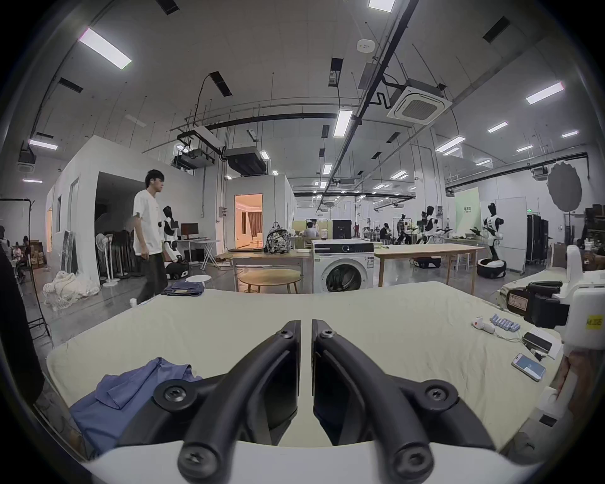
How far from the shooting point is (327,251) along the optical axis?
1.656m

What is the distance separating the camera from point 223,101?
432.2cm

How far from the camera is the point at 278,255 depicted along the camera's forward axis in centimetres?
181.8

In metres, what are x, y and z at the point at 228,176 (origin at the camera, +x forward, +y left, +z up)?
(6.638, 3.027, 2.683)

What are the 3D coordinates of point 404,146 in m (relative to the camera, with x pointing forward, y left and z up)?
(6.204, -4.350, 4.129)

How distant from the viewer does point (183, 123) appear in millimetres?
4676

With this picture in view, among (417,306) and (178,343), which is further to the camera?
(417,306)

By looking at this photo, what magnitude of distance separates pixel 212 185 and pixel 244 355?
21.847 feet

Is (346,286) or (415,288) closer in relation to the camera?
(415,288)

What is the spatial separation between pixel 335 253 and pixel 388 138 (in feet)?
26.633

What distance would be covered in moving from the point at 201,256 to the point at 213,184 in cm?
265.0

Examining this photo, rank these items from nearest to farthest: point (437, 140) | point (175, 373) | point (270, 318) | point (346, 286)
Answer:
point (175, 373)
point (270, 318)
point (346, 286)
point (437, 140)

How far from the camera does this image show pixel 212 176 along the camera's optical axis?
5.828 m

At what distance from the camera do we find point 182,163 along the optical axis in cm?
486.4

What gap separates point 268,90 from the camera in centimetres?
407.6

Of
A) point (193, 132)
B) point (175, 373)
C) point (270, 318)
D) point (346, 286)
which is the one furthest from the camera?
point (193, 132)

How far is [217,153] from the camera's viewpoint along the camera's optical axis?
5.216 m

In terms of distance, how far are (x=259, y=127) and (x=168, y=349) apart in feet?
25.939

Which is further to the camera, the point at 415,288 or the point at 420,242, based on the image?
the point at 420,242

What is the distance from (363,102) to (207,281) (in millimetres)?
4370

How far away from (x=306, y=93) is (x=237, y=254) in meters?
5.379

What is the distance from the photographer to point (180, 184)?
4.902 m

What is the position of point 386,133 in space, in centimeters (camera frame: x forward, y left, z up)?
(647.0, -369.8, 482.5)
